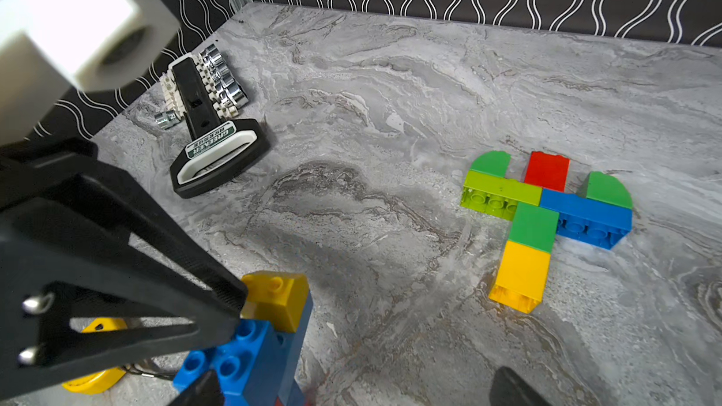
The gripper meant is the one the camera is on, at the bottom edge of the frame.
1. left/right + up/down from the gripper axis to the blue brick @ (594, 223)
Right: 19.2 centimetres, down: 2.4 centimetres.
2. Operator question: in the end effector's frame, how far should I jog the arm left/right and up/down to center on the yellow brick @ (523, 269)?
Right: 12.5 centimetres, down: 4.6 centimetres.
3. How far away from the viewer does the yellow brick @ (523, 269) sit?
22.8 centimetres.
